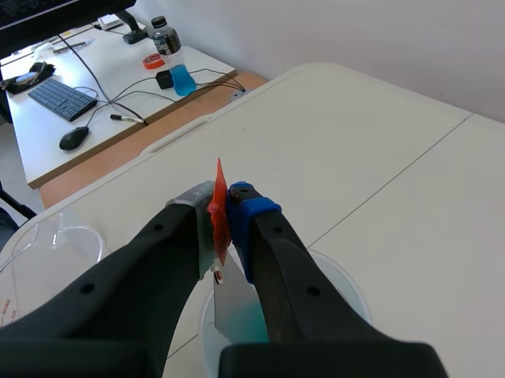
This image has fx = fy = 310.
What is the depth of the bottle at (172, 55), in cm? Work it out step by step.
Physical size ≈ 6.0 cm
Edge pixels: (163, 59), (183, 52)
Size in the image = √((183 − 163)² + (59 − 52)²) = 21 px
Depth = focal length × physical size / size in the image = 310 × 6.0 / 21 = 88.6 cm
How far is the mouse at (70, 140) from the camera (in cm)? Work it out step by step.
Physical size ≈ 9.2 cm
Edge pixels: (59, 146), (89, 131)
Size in the image = √((89 − 59)² + (146 − 131)²) = 34 px
Depth = focal length × physical size / size in the image = 310 × 9.2 / 34 = 83.9 cm
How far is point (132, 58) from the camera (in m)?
1.250
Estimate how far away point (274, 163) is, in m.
0.384
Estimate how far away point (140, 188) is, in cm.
39.3
